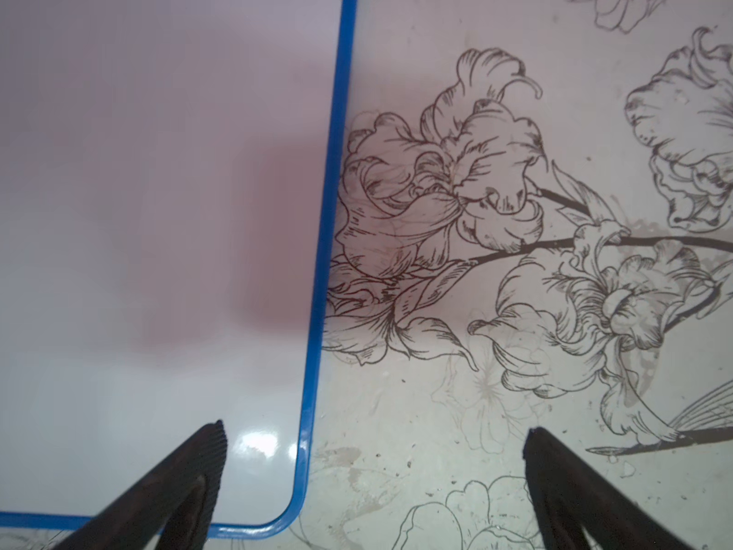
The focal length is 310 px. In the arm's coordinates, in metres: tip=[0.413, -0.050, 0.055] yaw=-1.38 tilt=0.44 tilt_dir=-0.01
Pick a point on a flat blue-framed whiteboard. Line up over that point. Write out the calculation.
Flat blue-framed whiteboard: at (132, 239)
Spot straight below the gripper: (367, 387)
Gap right in the picture ≈ -0.093 m
Gap up in the picture ≈ 0.061 m
Picture right, in the arm's axes = (cos(yaw), sin(yaw)) = (cos(-1.38), sin(-1.38)) = (0.190, -0.982)
Picture up, in the arm's axes = (-sin(yaw), cos(yaw)) = (0.982, 0.190)
Move = gap right × picture right + gap up × picture up = -0.093 × (0.190, -0.982) + 0.061 × (0.982, 0.190) = (0.042, 0.103) m
New position = tip + move = (0.413, -0.050) + (0.042, 0.103) = (0.455, 0.053) m
Length of the move = √(0.042² + 0.103²) = 0.111 m
Lined up before the move (within 0.02 m)? 0.111 ≥ 0.02, so no
